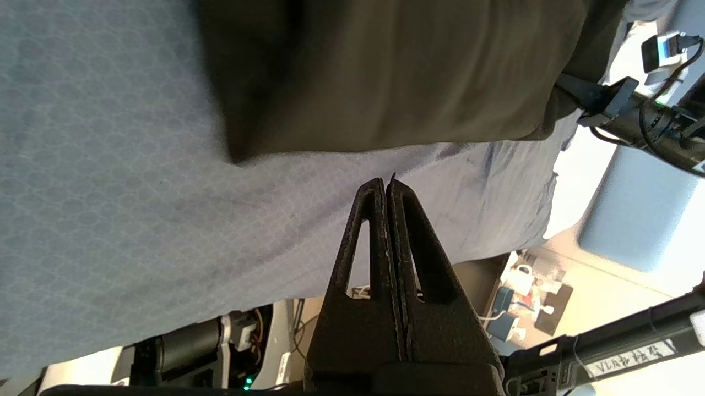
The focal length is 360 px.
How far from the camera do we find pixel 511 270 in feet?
4.456

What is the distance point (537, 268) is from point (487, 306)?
0.283 meters

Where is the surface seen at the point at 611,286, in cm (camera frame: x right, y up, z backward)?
(103.4, -33.7, -140.6)

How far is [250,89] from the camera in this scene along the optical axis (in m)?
0.174

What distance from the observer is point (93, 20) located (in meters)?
0.125

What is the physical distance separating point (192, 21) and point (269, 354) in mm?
800

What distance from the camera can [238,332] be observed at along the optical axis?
2.591ft

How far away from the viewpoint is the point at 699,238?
49.73 inches

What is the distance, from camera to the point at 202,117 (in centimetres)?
16.5

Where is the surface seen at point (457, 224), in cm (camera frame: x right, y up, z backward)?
(15.2, -3.1, -51.7)

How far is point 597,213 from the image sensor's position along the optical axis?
1398 millimetres

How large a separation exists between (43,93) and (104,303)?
10.3cm

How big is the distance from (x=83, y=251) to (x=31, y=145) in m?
0.050

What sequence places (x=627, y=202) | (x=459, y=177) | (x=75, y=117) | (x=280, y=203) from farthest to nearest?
(x=627, y=202)
(x=459, y=177)
(x=280, y=203)
(x=75, y=117)

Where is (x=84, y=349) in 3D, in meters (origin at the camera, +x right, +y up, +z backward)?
(-0.143, -0.078, -0.187)

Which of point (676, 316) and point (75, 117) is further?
point (676, 316)

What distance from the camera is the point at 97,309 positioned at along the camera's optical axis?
173mm

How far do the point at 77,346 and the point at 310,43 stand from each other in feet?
0.631

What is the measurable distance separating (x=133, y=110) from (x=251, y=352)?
800 mm

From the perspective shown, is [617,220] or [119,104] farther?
[617,220]

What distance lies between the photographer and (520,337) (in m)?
1.483

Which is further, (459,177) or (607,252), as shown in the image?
(607,252)

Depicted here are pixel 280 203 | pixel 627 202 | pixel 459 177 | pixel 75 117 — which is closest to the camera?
pixel 75 117
